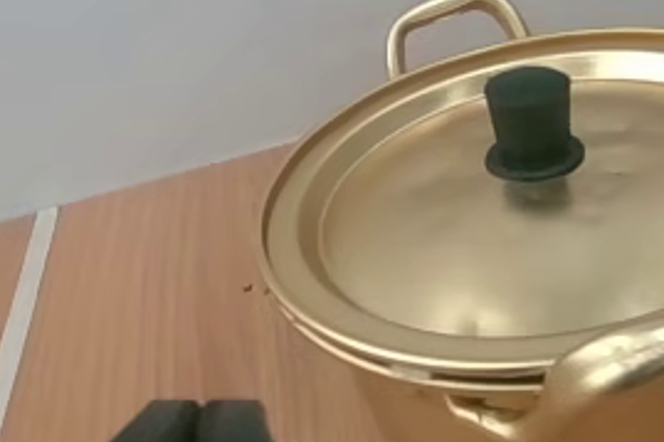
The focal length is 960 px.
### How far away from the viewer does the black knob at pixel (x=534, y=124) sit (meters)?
0.258 m

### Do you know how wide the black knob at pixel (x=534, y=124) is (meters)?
0.020 m

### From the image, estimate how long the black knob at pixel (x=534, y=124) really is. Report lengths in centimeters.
3.3 cm

